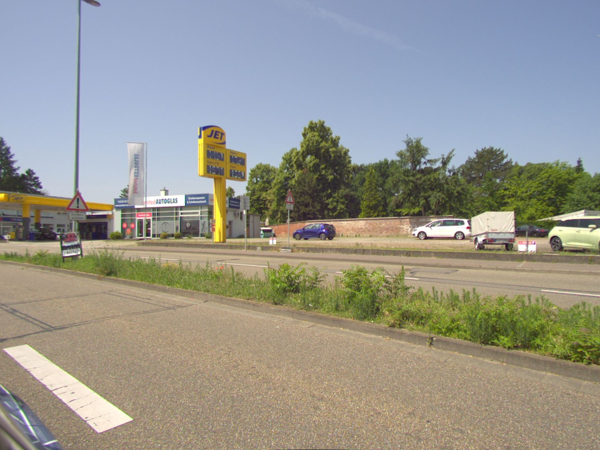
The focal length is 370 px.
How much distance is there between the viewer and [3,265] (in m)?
17.5

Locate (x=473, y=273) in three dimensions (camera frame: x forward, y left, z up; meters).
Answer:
(11.75, -5.57, -1.50)

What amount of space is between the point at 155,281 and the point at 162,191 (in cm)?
4381

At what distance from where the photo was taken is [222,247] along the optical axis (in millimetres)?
24939

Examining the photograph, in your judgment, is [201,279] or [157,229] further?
[157,229]

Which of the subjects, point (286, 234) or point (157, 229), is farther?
point (286, 234)

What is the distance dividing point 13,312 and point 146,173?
25622mm

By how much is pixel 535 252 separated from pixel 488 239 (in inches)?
73.4

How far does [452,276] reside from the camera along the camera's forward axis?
11.0 metres

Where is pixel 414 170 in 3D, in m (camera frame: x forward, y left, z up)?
(41.02, -12.78, 5.86)

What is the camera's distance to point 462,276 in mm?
10681

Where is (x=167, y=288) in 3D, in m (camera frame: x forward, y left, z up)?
(9.09, 3.15, -1.46)

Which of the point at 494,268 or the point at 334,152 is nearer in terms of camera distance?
the point at 494,268

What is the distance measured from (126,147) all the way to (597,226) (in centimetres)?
3042

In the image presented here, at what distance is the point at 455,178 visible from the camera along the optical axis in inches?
1505

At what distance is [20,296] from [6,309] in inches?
66.1

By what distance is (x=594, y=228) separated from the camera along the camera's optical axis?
553 inches

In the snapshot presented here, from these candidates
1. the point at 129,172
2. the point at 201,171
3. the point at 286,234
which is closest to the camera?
the point at 201,171

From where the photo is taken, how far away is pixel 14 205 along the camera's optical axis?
49.2m

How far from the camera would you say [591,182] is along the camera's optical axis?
59158mm

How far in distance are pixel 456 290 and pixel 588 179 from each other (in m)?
68.3

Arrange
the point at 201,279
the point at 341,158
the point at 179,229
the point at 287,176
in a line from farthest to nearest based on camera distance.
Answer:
the point at 287,176 > the point at 341,158 > the point at 179,229 > the point at 201,279

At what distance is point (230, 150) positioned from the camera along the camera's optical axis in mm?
27338
